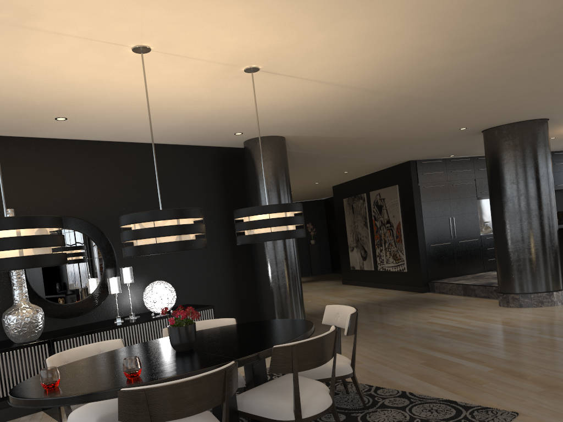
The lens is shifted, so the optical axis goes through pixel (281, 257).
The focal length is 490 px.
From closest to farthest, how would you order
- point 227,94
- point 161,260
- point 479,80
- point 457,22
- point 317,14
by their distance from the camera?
point 317,14 < point 457,22 < point 227,94 < point 479,80 < point 161,260

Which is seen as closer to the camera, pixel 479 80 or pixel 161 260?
pixel 479 80

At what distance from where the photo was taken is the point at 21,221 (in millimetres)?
2364

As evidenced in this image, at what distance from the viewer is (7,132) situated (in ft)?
15.3

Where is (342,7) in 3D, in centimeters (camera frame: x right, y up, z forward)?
(36, 147, 286)

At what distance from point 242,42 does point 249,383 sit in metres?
2.37

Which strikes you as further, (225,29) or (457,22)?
(457,22)

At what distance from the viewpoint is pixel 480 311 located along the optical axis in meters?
7.32

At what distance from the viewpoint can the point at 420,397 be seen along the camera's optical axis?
3.95 metres

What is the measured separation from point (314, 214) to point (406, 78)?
13.3 metres

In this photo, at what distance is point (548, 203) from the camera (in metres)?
7.08

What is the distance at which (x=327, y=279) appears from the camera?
15.4 meters

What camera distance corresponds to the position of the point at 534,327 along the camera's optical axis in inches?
234

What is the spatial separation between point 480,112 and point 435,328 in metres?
2.86

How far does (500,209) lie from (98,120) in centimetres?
577

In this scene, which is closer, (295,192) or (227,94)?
(227,94)

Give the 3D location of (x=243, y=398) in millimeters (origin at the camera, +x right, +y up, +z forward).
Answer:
(-245, -918, 3153)

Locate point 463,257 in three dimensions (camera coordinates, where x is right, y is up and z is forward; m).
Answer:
(3.85, -0.01, 10.28)

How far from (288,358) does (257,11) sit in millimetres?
2021

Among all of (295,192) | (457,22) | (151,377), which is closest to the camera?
(151,377)

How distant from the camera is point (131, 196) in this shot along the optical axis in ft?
18.2

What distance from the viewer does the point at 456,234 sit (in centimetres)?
1022

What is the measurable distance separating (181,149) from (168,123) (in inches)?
41.1
